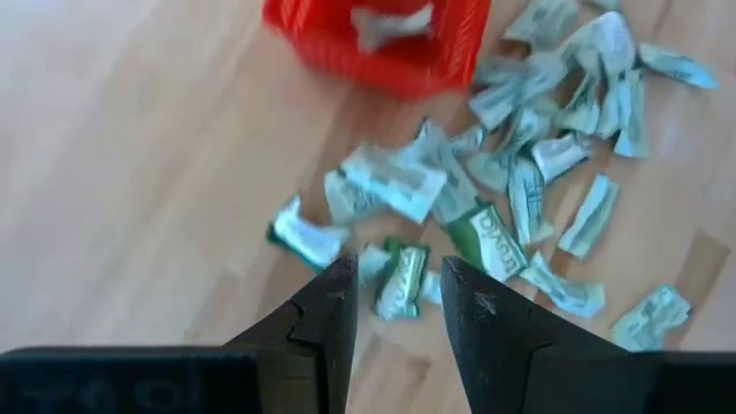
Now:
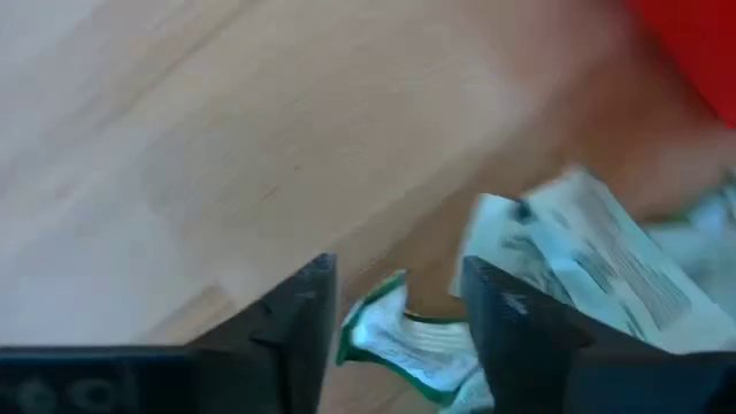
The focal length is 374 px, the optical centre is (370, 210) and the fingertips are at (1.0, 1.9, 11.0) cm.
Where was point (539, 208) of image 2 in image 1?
[348, 168]
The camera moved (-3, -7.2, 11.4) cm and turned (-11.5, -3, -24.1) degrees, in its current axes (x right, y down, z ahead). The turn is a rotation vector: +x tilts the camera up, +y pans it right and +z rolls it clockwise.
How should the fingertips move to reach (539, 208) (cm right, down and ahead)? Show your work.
Same point in image 1: (348, 168)
Lens distortion: small
With the camera's turn undone = (348, 168) rotated by (11.5, 3, 24.1) degrees = (403, 90)
Shift in x = 403 - 539 = -136 px
Pixels from centre = 403 - 370 = 33 px
Depth = (focal length * move right - pixels from centre * move ahead) / shift = (374 * (-3) - 33 * 11.4) / (-136) = (-1122 - 376.2) / (-136) = -1498.2 / (-136) = 11.0 cm
Right of the camera = (x - centre x) * depth / focal length = (539 - 370) * 11.0 / 374 = 5.0 cm
Down from the camera = (y - centre y) * depth / focal length = (208 - 210) * 11.0 / 374 = -0.1 cm
From the fingertips = (right, down, depth) - fingertips = (5.0, -0.1, 11.0) - (1.0, 1.9, 11.0) = (4.0, -2.0, 0.0) cm
If I closed now, would that point be between the fingertips? no
